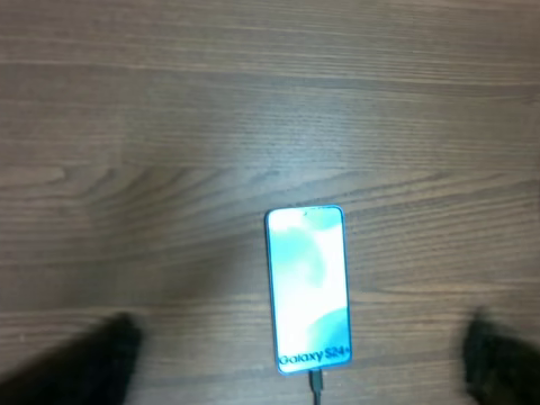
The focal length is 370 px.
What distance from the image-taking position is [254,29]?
34.9 centimetres

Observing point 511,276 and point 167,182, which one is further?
point 511,276

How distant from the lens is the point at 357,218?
0.36 metres

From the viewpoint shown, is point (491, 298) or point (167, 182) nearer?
point (167, 182)

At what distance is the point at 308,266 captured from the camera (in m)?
0.35

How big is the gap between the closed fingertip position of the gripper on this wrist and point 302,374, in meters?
0.30

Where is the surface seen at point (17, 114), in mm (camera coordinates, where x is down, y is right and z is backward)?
(-74, -211, -328)

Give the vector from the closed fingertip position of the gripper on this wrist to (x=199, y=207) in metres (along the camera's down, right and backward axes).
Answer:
(-0.029, -0.072, -0.251)

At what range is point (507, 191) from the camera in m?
0.39

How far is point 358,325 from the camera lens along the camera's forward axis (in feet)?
1.20

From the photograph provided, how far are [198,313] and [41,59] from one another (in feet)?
0.85

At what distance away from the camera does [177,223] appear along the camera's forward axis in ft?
1.13

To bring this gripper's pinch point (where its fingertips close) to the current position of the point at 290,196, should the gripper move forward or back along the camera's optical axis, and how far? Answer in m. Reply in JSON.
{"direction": "forward", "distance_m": 0.261}

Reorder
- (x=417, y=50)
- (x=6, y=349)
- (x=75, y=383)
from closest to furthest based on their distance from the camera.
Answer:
1. (x=75, y=383)
2. (x=6, y=349)
3. (x=417, y=50)

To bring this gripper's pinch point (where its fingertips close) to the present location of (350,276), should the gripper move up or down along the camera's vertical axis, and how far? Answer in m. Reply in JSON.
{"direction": "down", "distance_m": 0.041}

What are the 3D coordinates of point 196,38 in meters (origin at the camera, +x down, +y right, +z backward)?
(-0.151, -0.067, -0.343)

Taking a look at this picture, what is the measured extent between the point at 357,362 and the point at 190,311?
175mm

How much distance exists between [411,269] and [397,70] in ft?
0.68

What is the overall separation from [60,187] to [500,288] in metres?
0.46

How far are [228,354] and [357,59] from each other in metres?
0.32

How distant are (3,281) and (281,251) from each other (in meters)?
0.24

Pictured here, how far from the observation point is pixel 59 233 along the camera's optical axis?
0.33 metres

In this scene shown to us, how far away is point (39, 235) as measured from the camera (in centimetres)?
33.1

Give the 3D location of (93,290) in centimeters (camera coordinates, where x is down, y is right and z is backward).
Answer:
(7.8, -15.4, -33.7)

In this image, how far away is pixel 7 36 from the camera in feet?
1.07

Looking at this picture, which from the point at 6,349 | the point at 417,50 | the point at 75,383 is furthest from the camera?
the point at 417,50

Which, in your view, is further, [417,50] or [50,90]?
[417,50]
